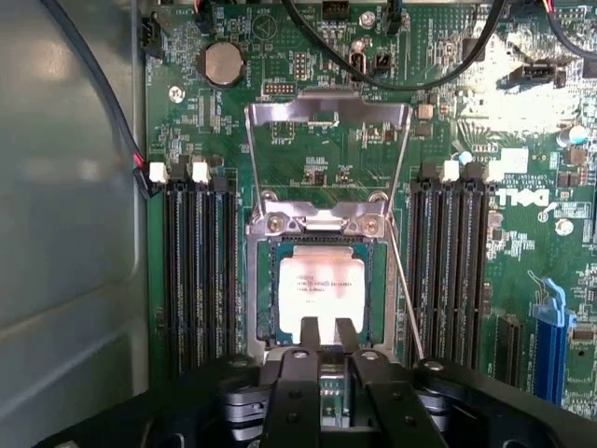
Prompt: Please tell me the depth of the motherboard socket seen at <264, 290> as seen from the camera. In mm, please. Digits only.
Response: 191

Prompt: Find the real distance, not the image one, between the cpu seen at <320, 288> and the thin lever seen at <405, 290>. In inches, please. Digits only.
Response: 1.7

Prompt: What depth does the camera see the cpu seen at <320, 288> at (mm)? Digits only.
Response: 184

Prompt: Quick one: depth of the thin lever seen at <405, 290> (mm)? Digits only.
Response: 187

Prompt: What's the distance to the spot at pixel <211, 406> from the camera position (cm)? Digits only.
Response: 8.9

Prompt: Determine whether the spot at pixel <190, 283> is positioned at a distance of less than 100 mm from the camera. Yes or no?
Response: No.

